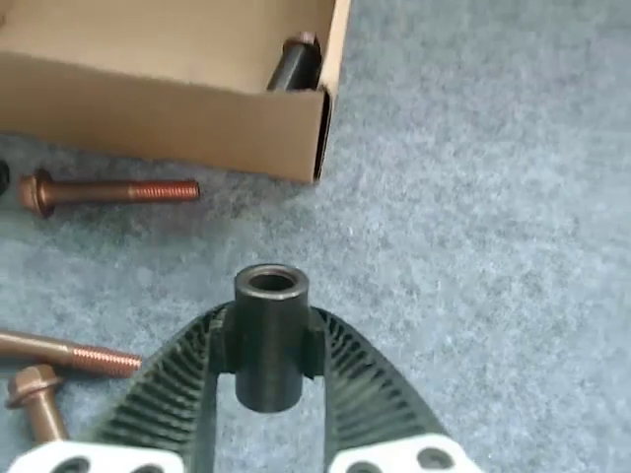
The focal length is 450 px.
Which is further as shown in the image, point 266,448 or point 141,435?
point 266,448

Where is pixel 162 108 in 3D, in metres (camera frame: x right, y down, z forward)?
(-0.054, -0.044, 0.166)

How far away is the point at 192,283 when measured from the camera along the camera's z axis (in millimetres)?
190

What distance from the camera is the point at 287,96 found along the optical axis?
0.493 feet

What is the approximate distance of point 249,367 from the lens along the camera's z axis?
11.3 centimetres

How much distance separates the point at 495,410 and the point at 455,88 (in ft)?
0.514

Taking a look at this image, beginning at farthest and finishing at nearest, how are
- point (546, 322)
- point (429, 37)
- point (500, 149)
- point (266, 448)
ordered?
point (429, 37)
point (500, 149)
point (546, 322)
point (266, 448)

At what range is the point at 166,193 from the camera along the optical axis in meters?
0.198

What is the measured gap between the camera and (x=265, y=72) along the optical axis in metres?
0.233

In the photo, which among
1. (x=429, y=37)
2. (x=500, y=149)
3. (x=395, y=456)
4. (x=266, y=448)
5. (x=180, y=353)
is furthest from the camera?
(x=429, y=37)

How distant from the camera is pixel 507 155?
8.74 inches

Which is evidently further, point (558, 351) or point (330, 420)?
point (558, 351)

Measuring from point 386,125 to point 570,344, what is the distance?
12.8 centimetres

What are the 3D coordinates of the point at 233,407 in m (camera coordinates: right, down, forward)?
(-0.029, 0.069, 0.172)

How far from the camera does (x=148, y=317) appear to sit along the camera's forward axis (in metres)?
0.184

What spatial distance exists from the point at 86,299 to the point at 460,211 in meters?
0.168

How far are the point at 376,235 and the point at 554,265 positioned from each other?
8.0 cm

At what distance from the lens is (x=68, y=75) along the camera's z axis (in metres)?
0.155

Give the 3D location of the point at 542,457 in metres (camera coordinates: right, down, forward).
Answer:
(0.089, 0.087, 0.171)

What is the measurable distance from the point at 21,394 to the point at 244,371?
97 mm

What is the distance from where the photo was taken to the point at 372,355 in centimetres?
10.2

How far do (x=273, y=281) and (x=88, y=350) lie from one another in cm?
9.5
